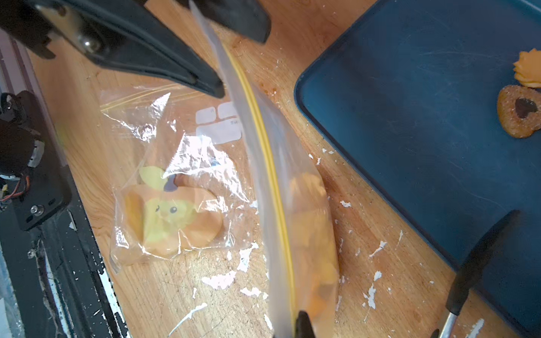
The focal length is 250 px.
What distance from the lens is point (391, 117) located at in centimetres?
27.3

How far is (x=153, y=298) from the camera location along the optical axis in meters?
0.291

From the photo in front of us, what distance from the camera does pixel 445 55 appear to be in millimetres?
276

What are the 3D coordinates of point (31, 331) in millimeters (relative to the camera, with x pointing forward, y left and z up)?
(317, 279, -180)

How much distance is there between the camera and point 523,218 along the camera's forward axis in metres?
0.215

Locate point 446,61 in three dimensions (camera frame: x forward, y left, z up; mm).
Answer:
(274, -198, 112)

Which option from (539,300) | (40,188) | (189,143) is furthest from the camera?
(40,188)

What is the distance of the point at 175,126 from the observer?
0.346 metres

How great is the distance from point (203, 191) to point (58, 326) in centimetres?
22.0

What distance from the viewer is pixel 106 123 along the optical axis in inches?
14.78

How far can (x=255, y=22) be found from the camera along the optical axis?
0.131 metres

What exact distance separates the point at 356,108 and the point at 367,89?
0.084 ft

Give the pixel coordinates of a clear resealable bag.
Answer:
[273, 181]

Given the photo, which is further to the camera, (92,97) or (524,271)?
(92,97)

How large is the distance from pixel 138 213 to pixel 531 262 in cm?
39.9

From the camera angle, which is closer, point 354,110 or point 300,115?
point 354,110

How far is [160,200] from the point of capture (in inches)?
12.60

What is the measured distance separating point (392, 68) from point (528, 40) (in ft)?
0.471
